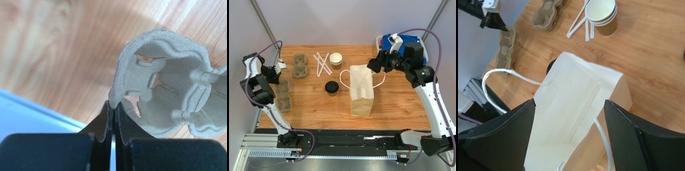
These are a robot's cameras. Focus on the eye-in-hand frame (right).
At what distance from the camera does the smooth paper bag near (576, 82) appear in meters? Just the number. 0.354
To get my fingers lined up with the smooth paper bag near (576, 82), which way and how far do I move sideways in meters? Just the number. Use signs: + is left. -0.016
